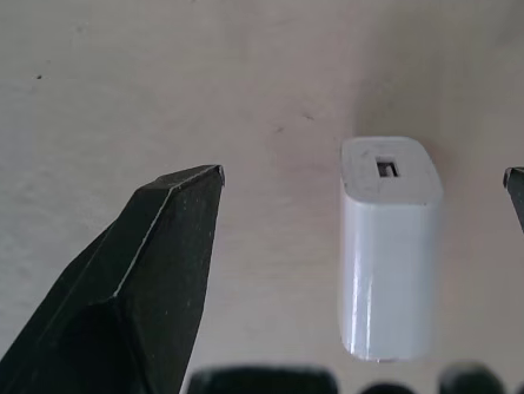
[request] Looking at the white charger, how wide is it? Tell me briefly.
[reply] 2.2cm or so.
[request] how big is the white charger lengthwise
Tell me briefly.
[reply] around 5.6cm
